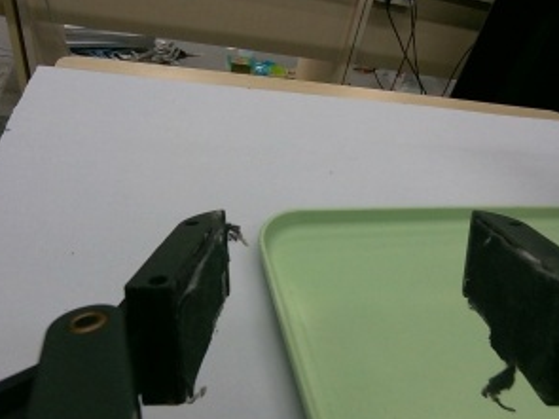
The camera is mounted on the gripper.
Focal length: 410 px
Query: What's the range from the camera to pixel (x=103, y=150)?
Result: 32.3 centimetres
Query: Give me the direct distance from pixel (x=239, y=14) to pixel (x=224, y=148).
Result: 133.8 centimetres
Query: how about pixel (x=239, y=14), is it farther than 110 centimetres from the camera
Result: Yes
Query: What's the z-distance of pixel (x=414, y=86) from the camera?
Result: 195.1 centimetres
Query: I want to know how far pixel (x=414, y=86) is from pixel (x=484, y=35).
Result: 40.7 centimetres
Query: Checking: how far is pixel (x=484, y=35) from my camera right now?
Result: 160.0 centimetres
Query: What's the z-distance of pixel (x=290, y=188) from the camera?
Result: 32.1 centimetres
